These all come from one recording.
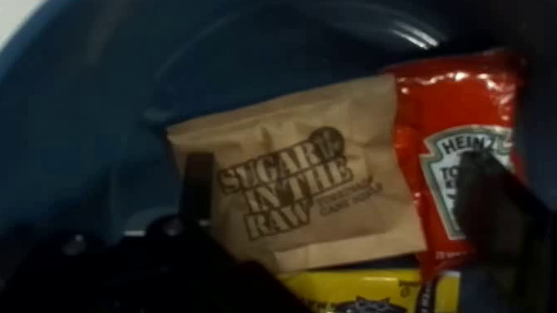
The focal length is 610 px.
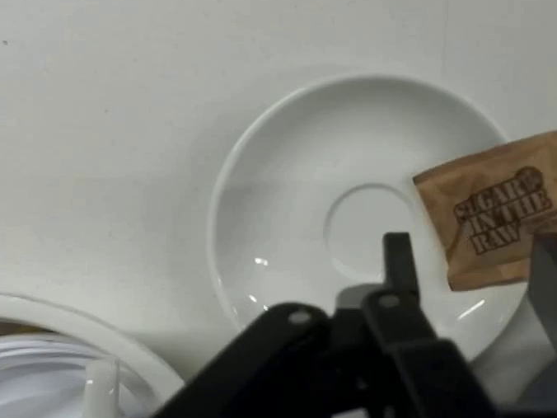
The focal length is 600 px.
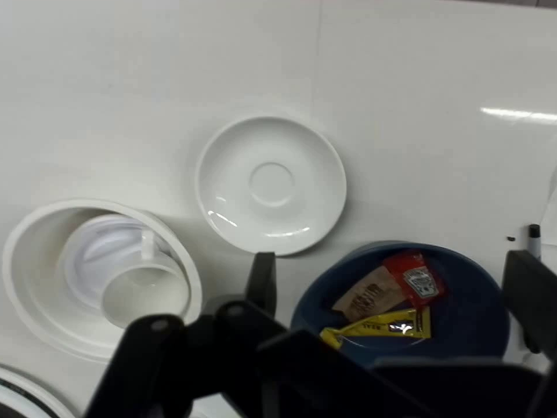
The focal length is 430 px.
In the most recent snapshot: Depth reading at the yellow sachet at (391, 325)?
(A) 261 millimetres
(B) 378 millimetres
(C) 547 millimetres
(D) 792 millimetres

(B)

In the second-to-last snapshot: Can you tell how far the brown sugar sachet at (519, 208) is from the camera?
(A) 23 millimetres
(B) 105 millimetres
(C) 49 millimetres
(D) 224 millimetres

(D)

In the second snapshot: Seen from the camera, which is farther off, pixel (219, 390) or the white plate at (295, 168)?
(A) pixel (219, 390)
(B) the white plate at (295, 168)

(B)

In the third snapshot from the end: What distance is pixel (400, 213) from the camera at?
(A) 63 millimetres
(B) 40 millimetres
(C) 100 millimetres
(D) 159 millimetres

(D)

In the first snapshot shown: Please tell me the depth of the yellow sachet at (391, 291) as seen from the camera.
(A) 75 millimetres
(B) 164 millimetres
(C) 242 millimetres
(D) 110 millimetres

(B)

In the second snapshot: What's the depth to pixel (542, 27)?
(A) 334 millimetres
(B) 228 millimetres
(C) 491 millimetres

(B)

